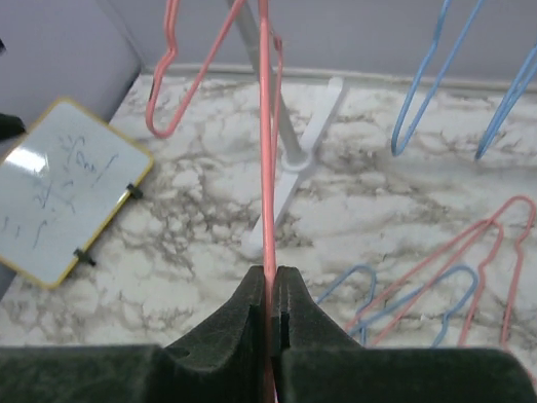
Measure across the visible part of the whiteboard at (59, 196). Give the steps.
True size ≈ 20.9 cm
Edge pixels: (6, 155), (101, 229)
Apparent size = √((101 − 6)² + (229 − 155)²) = 120 px
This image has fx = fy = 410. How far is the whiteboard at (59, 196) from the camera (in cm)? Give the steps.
Depth = focal length × true size ÷ apparent size = 410 × 20.9 ÷ 120 = 71.4 cm
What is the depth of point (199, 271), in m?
0.660
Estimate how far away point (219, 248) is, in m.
0.670
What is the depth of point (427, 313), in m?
0.539
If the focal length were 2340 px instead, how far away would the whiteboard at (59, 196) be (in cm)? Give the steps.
Depth = focal length × true size ÷ apparent size = 2340 × 20.9 ÷ 120 = 407.6 cm
